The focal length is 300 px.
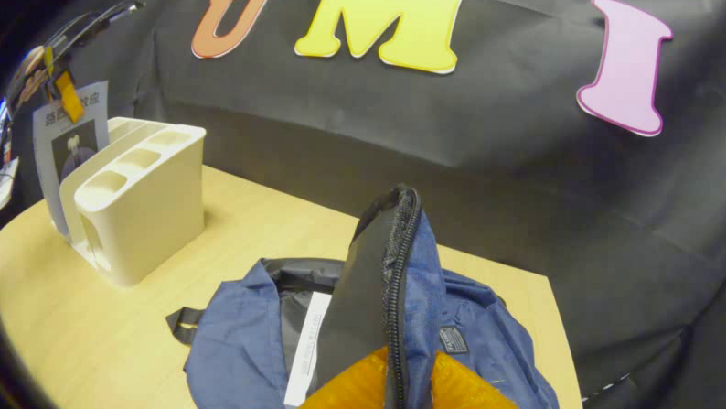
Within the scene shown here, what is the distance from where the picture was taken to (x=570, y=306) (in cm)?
48.8

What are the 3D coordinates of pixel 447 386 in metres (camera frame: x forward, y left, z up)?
(0.090, -0.030, -0.077)

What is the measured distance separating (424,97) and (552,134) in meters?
0.236

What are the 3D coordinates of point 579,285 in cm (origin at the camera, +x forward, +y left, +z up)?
(47.2, -43.4, -17.4)

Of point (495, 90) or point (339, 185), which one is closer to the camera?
point (495, 90)

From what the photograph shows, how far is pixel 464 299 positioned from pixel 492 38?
497 millimetres

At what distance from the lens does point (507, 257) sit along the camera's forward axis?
55.5 centimetres

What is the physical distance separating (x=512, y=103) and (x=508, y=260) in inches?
13.85

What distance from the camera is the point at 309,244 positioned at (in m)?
0.532

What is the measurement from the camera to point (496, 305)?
350 millimetres

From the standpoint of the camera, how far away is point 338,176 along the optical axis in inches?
24.99

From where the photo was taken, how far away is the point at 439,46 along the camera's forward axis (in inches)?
18.54

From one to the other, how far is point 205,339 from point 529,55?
2.143 ft

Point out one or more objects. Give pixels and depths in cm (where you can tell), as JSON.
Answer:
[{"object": "wooden table", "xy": [100, 317]}, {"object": "bookshelf", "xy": [141, 204]}, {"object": "blue schoolbag", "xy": [232, 350], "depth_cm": 25.6}, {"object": "white book", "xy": [305, 336], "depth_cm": 29.8}]

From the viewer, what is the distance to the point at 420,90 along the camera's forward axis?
51.0 cm

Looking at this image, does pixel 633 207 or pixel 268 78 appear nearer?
pixel 633 207

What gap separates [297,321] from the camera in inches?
12.69

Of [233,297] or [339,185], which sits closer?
[233,297]
